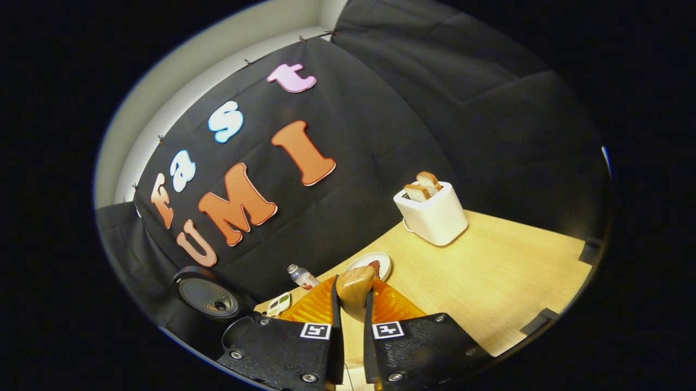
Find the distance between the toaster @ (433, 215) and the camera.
The depth is 0.392 m.
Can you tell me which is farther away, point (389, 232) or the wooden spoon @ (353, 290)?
I think point (389, 232).
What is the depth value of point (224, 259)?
Estimated at 0.686 m.
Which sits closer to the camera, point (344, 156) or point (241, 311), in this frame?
Point (241, 311).
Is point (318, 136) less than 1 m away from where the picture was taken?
Yes
